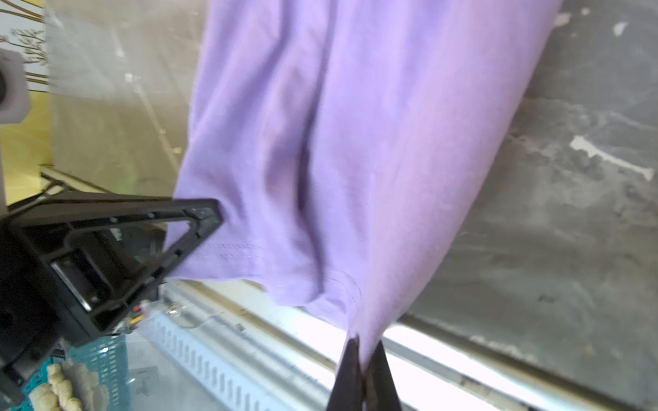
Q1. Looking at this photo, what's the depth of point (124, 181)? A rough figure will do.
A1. 0.32 m.

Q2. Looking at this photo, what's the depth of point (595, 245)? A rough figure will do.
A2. 0.09 m.

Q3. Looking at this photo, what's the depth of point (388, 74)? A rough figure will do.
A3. 0.12 m.

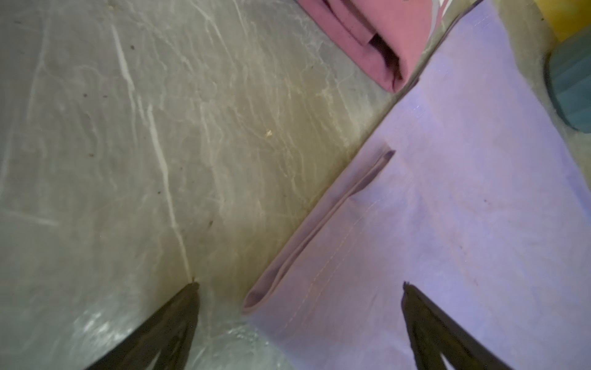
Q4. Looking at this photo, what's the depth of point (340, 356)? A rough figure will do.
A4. 0.12 m.

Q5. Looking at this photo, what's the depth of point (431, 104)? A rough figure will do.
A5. 0.17 m.

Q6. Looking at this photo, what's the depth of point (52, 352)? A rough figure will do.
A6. 0.08 m.

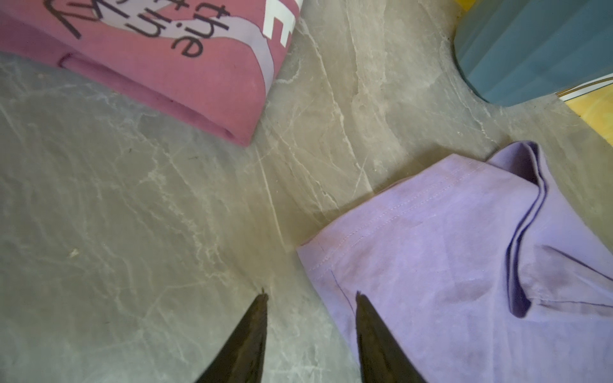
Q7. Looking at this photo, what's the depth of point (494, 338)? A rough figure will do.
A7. 0.18 m.

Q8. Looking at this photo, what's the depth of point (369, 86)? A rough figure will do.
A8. 0.19 m.

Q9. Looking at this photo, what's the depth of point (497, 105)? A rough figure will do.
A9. 0.24 m.

